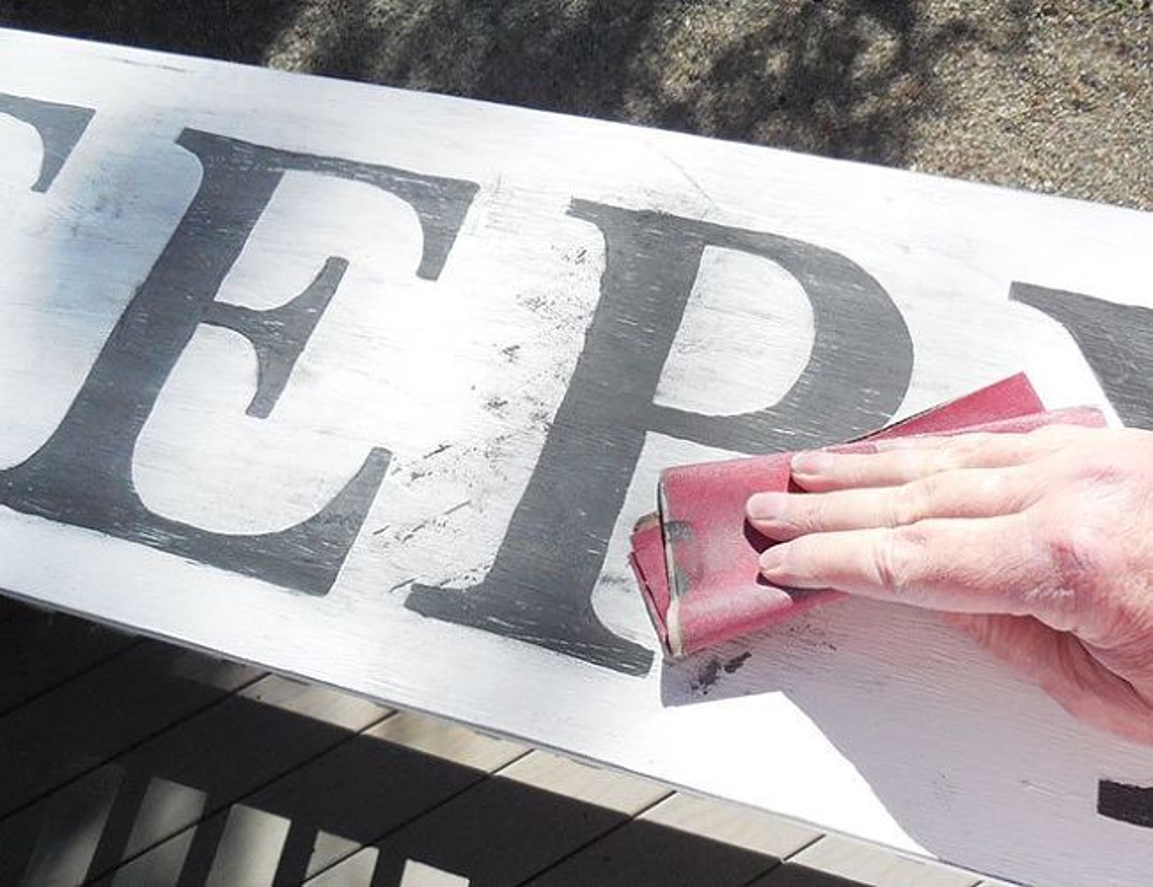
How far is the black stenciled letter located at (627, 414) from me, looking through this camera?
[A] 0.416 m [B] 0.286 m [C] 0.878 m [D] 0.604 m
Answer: [D]
